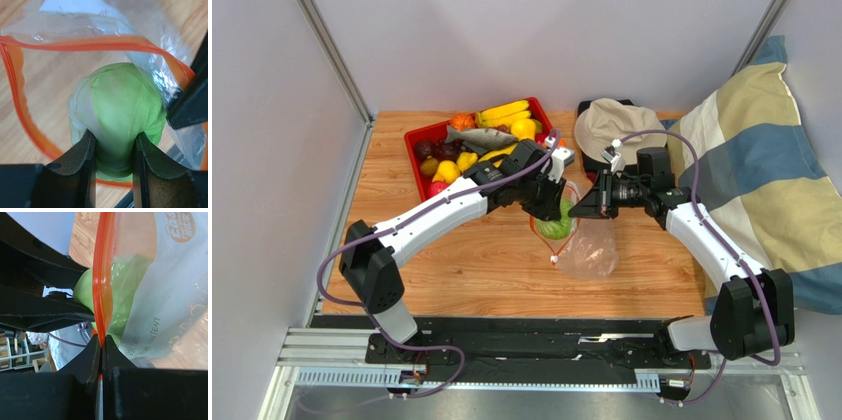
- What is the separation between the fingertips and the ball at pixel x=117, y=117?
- 3.7 cm
